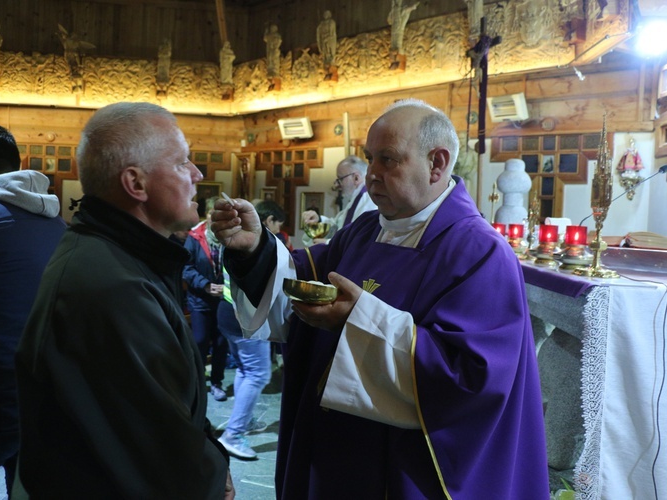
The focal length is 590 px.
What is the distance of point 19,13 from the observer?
36.3 feet

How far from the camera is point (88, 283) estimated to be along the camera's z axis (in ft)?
3.97

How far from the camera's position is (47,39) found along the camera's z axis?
11.3 meters

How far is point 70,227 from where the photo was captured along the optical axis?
4.55ft

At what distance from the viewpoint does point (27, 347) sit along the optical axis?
4.05ft

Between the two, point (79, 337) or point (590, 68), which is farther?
point (590, 68)

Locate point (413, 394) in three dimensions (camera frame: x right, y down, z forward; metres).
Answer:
(0.23, 0.42, 1.70)

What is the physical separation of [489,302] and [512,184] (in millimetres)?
3369

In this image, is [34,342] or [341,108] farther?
[341,108]

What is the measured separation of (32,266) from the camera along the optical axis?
7.44ft

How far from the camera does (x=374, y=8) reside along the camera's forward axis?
32.3 ft

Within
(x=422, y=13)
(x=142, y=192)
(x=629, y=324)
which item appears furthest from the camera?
(x=422, y=13)

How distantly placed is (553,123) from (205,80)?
261 inches

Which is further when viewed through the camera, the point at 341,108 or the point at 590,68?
the point at 341,108

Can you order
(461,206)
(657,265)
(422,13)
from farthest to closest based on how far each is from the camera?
(422,13) → (657,265) → (461,206)

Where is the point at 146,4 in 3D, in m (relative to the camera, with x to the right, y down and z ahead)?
(-3.68, -4.82, 11.45)

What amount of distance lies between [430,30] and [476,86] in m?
1.41

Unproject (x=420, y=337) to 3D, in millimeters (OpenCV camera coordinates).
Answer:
(251, 253, 1701)

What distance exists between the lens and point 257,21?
1177 cm

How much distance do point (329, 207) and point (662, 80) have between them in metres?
5.31

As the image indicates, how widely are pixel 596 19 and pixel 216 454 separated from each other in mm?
6935

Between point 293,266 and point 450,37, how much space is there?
280 inches

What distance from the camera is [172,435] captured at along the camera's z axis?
122 centimetres
